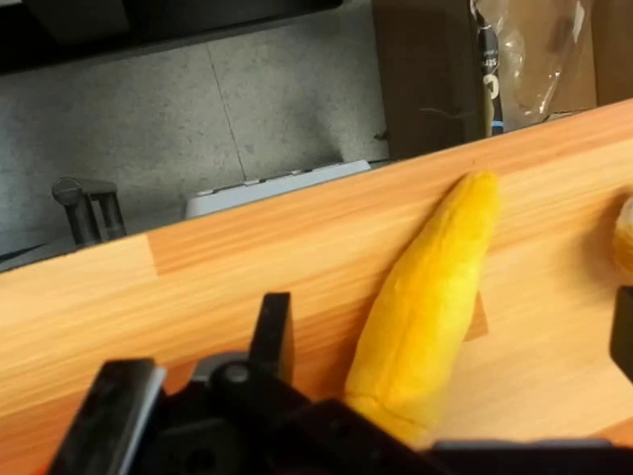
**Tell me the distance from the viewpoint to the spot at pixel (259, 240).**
approximately 21.7 centimetres

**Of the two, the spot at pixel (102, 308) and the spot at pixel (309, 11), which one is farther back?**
the spot at pixel (309, 11)

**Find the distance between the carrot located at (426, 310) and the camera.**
approximately 20.9 centimetres

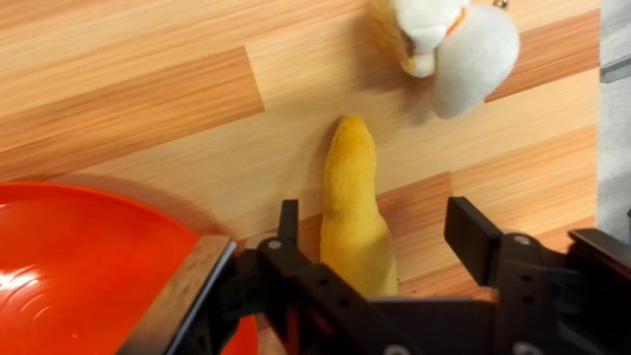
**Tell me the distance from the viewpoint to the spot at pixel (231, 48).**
approximately 15.8 centimetres

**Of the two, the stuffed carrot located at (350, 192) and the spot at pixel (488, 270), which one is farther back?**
the stuffed carrot located at (350, 192)

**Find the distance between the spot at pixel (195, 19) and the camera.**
approximately 15.2 centimetres

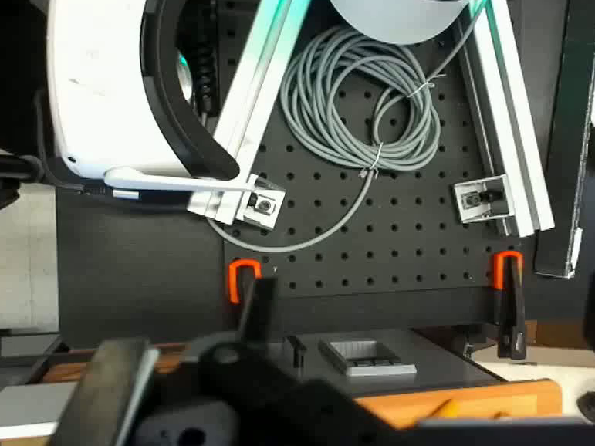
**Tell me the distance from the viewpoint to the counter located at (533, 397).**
approximately 73.7 centimetres

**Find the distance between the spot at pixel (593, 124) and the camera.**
approximately 56.5 centimetres

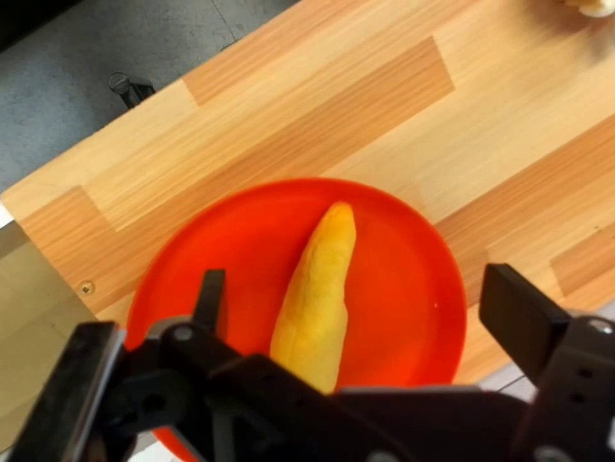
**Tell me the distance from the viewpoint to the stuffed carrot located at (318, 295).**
approximately 23.5 centimetres

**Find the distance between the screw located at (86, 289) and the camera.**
approximately 23.8 centimetres

